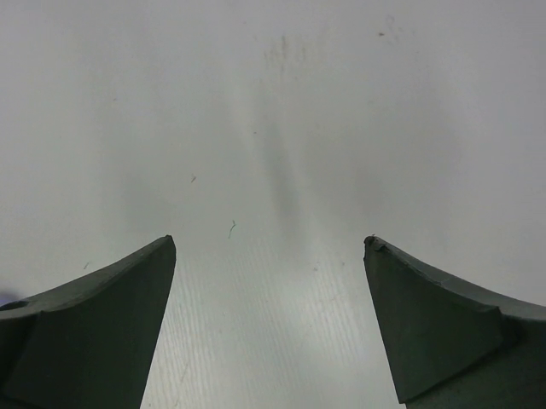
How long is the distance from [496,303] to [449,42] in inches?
12.85

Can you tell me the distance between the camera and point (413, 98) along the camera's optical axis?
0.315 metres

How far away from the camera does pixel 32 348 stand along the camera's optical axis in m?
0.061

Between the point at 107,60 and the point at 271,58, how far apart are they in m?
0.156

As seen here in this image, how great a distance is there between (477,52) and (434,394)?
34.2cm

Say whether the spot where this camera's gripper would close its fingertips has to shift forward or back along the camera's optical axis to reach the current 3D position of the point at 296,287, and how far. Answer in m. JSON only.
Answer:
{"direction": "forward", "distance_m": 0.151}

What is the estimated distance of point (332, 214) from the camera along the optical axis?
30.6cm

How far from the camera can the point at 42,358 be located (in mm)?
64

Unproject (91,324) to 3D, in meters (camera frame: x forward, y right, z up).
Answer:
(0.081, -0.044, -0.029)

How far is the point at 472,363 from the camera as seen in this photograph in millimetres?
70

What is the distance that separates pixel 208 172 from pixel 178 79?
94 mm

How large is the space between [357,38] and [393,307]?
0.939 ft

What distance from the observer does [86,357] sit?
7.9cm

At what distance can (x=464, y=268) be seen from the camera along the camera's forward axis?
0.994ft

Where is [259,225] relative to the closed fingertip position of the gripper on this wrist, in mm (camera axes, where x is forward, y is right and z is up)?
(155, -10, -1)

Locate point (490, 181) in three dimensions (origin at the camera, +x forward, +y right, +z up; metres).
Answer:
(0.309, 0.204, 0.023)

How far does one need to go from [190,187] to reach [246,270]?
92 millimetres

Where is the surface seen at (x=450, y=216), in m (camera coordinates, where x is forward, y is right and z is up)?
(0.306, 0.164, -0.010)

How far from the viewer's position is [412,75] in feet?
1.039

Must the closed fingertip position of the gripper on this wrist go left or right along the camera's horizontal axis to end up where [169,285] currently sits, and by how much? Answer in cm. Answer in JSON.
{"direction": "left", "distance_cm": 4.2}

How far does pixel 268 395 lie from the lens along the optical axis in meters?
0.293

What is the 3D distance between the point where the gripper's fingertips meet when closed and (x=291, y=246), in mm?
156
